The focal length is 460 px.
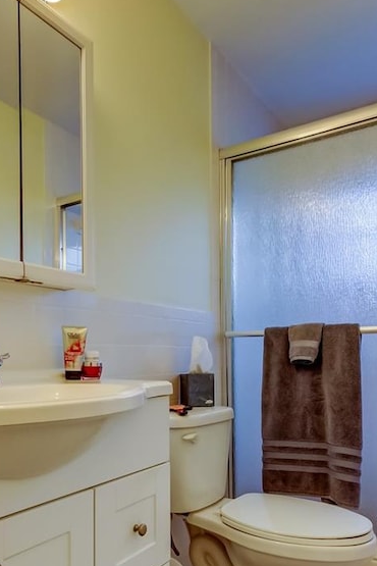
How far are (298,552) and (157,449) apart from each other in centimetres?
49

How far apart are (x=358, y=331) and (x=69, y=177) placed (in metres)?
1.13

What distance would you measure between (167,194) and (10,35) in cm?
74

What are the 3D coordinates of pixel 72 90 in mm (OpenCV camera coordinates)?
(-329, -532, 1353)

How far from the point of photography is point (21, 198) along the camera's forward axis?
1167 mm

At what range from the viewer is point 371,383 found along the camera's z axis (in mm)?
1723

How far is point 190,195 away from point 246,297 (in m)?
0.51

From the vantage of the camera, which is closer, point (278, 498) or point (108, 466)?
point (108, 466)

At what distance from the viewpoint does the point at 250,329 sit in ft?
6.60

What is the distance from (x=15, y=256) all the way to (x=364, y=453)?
1449 millimetres

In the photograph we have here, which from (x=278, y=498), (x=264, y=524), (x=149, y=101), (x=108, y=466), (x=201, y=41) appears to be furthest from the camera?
(x=201, y=41)

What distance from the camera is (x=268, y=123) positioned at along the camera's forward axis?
2716 mm

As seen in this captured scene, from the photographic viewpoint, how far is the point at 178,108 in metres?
1.92

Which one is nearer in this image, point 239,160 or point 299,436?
point 299,436

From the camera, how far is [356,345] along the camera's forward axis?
167 centimetres

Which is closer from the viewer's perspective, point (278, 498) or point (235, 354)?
point (278, 498)

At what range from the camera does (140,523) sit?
0.95 metres

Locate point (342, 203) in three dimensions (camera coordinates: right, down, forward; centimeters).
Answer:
(61, -30, 190)

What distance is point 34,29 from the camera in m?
1.27

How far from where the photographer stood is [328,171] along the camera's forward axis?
77.3 inches

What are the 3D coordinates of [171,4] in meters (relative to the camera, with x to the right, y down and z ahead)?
(-0.07, -1.06, 1.92)

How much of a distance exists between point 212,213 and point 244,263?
0.87 feet

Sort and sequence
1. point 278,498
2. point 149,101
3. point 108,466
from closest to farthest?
1. point 108,466
2. point 278,498
3. point 149,101
